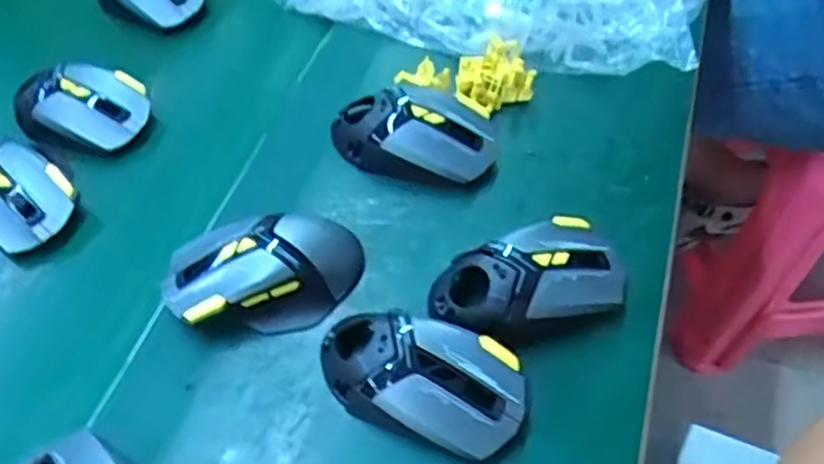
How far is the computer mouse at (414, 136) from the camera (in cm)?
48.6
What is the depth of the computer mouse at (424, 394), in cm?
38.0
